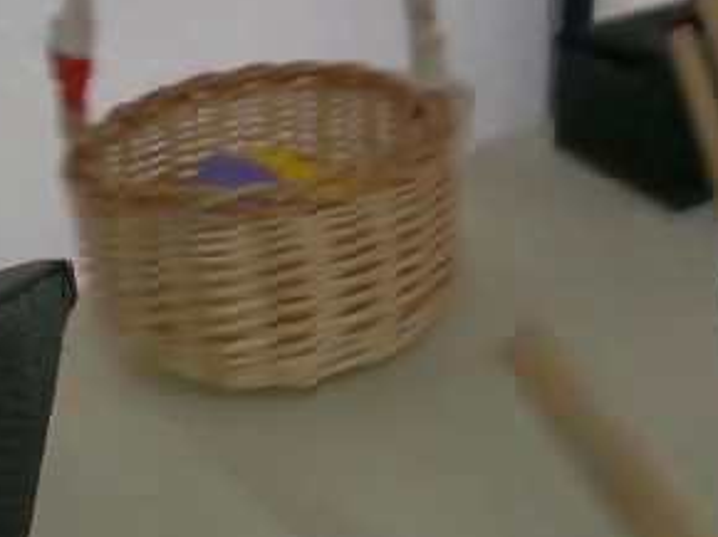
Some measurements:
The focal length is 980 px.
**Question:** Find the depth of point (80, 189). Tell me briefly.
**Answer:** The depth of point (80, 189) is 46.9 centimeters.

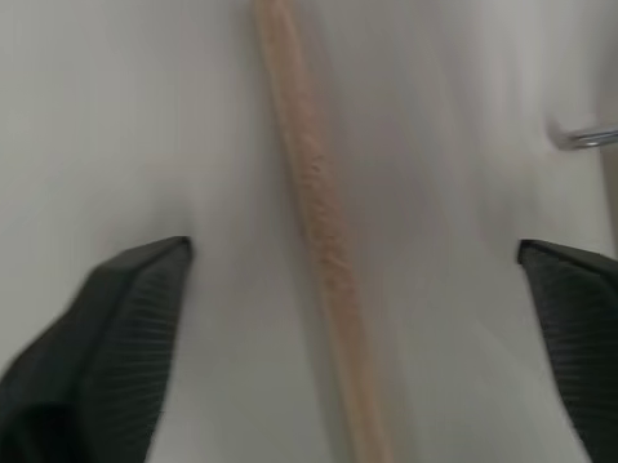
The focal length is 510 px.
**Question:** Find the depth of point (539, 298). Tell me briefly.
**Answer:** The depth of point (539, 298) is 9.5 centimeters.

